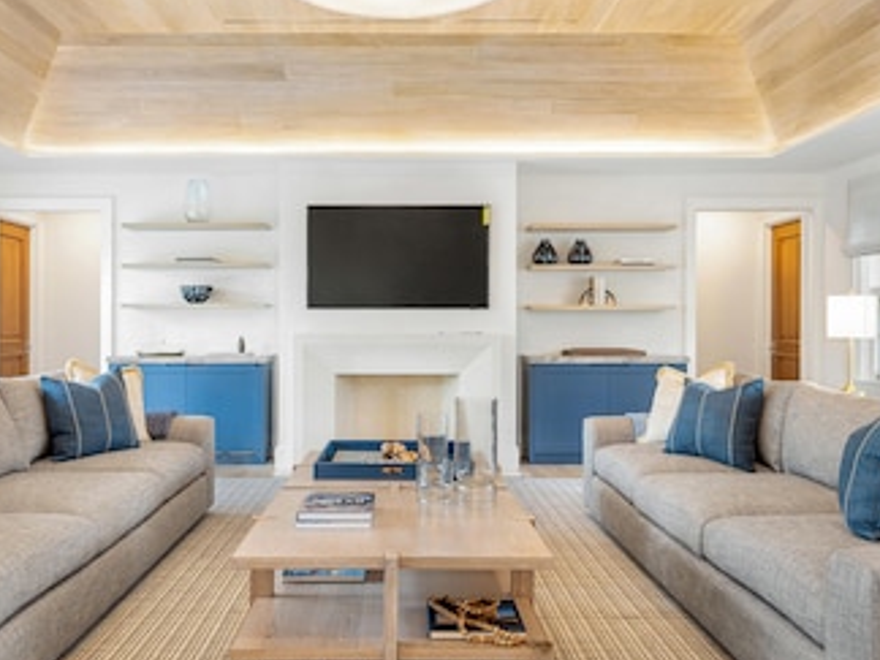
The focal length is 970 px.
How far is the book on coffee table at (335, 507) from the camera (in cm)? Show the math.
Endpoints: (297, 510), (374, 510)
Real size ≈ 26.5 cm
Size in pixels = 374 − 297 = 77 px
Depth = focal length × real size / size in pixels = 970 × 26.5 / 77 = 333.8 cm
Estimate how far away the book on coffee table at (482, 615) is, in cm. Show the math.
Endpoints: (427, 617), (524, 620)
Real size ≈ 30.8 cm
Size in pixels = √((524 − 427)² + (620 − 617)²) = 97 px
Depth = focal length × real size / size in pixels = 970 × 30.8 / 97 = 308.0 cm
